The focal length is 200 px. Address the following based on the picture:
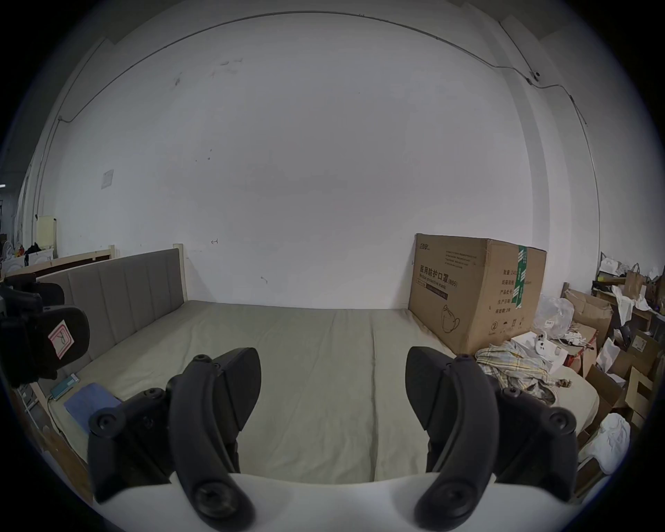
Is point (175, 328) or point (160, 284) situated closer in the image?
point (175, 328)

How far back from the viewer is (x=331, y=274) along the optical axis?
1156mm

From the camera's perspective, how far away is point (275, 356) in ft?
2.14

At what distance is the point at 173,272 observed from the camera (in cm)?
94.3

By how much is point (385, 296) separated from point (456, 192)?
33.61 inches

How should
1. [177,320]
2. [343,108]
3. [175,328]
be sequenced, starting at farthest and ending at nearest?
[343,108], [177,320], [175,328]

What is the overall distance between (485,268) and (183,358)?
1.15 metres

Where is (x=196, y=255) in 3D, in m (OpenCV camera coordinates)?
(-0.870, -0.068, 1.071)

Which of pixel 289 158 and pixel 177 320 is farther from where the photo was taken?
pixel 289 158

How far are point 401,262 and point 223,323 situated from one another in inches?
41.91

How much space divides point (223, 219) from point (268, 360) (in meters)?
0.86

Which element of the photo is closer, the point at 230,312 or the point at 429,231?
the point at 230,312

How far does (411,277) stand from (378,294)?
24.5 cm

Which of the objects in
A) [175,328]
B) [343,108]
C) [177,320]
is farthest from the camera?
[343,108]

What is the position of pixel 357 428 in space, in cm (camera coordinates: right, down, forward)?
(6.2, 39.3, 36.9)

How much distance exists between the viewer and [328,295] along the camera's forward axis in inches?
46.28

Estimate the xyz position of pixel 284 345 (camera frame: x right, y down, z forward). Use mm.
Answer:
(-194, 318, 739)

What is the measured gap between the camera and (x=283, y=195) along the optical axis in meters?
1.06

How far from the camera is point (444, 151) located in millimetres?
1041

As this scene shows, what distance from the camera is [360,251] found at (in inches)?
45.13

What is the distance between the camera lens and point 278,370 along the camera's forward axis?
579 mm

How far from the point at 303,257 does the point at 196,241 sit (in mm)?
710

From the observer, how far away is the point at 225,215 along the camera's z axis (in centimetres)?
104.7
